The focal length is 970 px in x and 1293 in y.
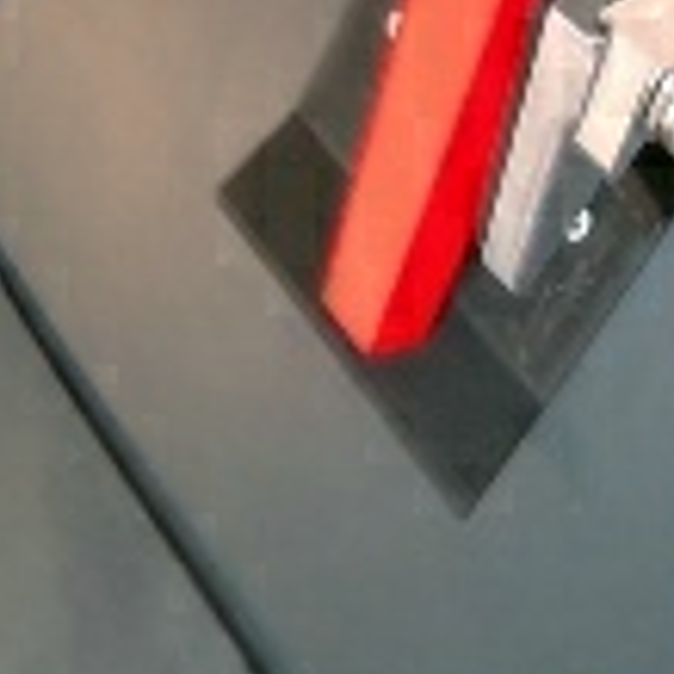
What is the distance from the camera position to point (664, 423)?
327mm

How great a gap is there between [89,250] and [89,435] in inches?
2.41

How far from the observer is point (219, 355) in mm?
399

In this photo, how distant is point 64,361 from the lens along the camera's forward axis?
1.440ft

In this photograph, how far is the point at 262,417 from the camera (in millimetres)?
395

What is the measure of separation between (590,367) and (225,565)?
0.167 metres

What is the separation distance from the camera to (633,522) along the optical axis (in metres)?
0.337

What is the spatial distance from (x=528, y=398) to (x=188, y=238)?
0.147 metres

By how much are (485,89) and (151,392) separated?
227mm

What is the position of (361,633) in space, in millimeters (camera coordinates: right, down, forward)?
(9, 85, 391)

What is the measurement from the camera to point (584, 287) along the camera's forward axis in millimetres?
323

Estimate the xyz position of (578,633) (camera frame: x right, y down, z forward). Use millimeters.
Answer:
(82, 75, 352)

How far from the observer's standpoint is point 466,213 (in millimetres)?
281

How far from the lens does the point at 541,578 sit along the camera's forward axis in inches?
13.95

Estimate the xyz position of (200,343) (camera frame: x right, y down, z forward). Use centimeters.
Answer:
(-5.7, 0.1, 40.3)

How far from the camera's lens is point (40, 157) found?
0.426 m
